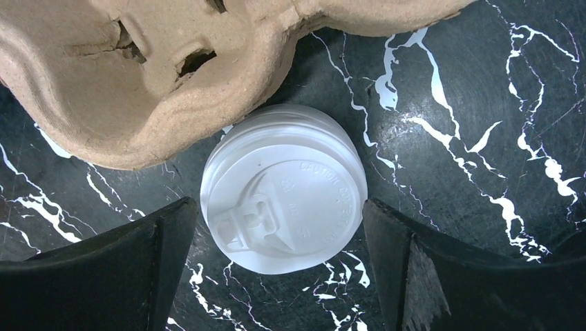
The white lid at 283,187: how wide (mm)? 82 millimeters, roughly.
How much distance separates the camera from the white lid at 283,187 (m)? Approximately 0.141 meters.
